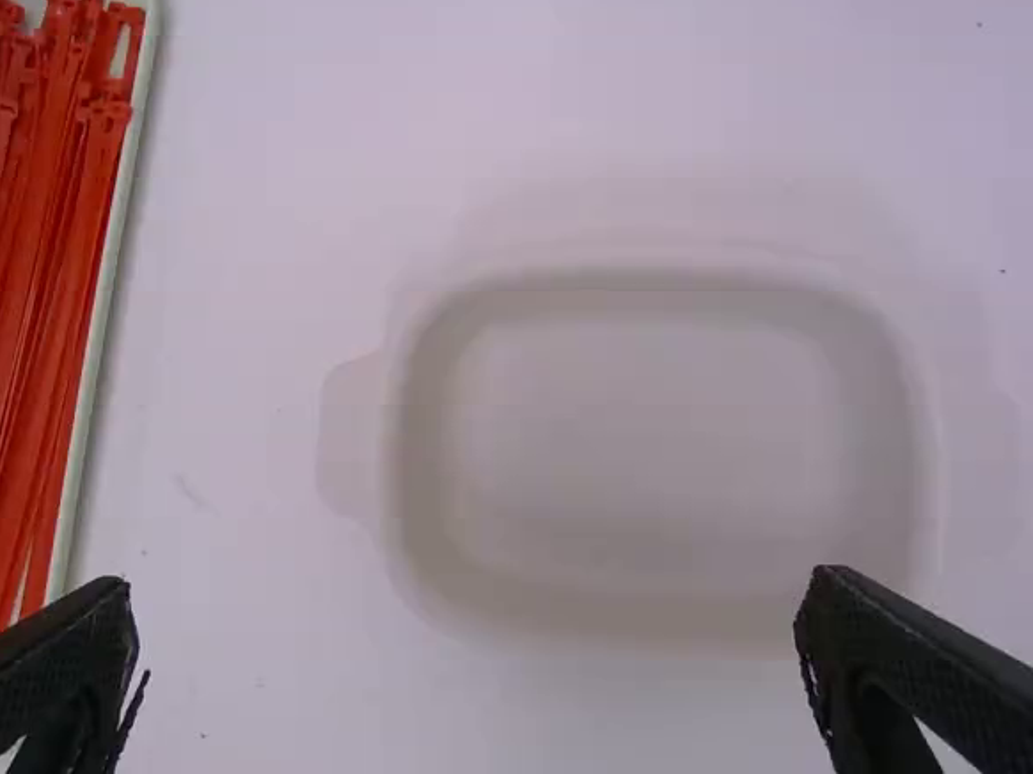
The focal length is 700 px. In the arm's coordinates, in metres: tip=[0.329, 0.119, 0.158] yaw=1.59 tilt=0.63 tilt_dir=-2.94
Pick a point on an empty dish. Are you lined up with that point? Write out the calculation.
Empty dish: pixel (650, 437)
Spot straight below the gripper: (537, 518)
Error right in the image ≈ 0.047 m
Error up in the image ≈ 0.032 m
Image right, in the arm's axes = (cos(yaw), sin(yaw)) = (cos(1.59), sin(1.59)) = (-0.019, 1.000)
Image up, in the arm's axes = (-sin(yaw), cos(yaw)) = (-1.000, -0.019)
Move = error right * image right + error up * image up = 0.047 * (-0.019, 1.000) + 0.032 * (-1.000, -0.019) = (-0.033, 0.046) m
Goal = tip + move = (0.329, 0.119) + (-0.033, 0.046) = (0.296, 0.165) m
Distance to move = sqrt((-0.033)^2 + 0.046^2) = 0.057 m
Lined up (within 0.02 m)? 0.057 >= 0.02, so no
